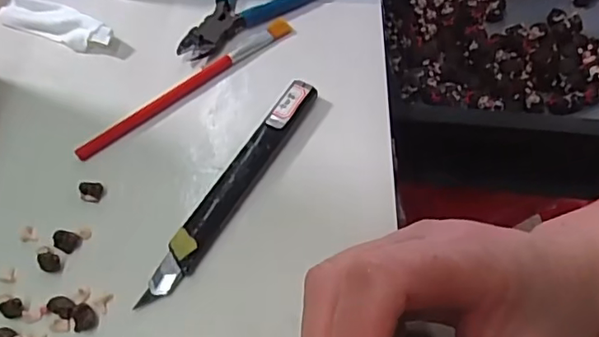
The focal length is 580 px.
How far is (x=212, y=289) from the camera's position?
0.25 meters

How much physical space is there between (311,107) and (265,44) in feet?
0.19

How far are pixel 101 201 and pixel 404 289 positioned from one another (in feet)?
0.55

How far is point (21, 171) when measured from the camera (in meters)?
0.29

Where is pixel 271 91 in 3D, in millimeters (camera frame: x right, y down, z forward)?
(-16, -43, 322)

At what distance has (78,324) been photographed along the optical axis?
24.2cm

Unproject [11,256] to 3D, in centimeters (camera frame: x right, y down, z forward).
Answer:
(-13.1, 4.0, 26.0)

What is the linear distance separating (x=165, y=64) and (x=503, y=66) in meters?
0.52

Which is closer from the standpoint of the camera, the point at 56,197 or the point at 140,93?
the point at 56,197

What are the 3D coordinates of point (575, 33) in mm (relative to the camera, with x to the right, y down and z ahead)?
(357, -175, 753)

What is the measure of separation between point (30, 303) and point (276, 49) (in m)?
0.19

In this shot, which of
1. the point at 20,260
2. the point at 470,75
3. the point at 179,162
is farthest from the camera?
the point at 470,75

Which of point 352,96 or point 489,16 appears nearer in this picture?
point 352,96

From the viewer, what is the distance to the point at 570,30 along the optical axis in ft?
2.47

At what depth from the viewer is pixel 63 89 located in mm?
321

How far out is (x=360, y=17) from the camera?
362 millimetres

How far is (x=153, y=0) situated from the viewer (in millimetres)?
364

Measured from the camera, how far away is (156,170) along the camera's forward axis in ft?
0.95

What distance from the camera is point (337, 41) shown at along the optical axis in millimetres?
353

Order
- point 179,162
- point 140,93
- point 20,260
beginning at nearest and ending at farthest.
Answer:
point 20,260
point 179,162
point 140,93

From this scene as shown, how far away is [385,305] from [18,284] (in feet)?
0.56

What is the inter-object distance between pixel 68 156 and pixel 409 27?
569mm

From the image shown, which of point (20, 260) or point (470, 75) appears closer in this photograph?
point (20, 260)
